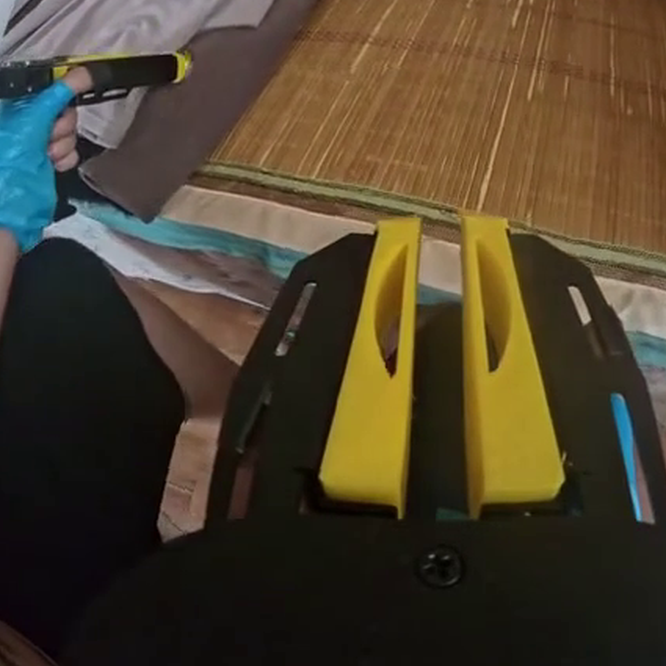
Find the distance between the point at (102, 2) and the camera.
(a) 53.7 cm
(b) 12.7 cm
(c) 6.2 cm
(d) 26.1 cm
(a)
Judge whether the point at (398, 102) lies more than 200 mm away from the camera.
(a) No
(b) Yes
(b)
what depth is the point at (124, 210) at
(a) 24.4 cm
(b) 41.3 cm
(b)
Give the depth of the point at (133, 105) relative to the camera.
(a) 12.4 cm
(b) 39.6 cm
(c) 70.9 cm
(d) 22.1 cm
(b)
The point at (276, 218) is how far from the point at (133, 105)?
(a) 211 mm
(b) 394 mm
(a)
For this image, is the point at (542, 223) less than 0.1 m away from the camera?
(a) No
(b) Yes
(a)
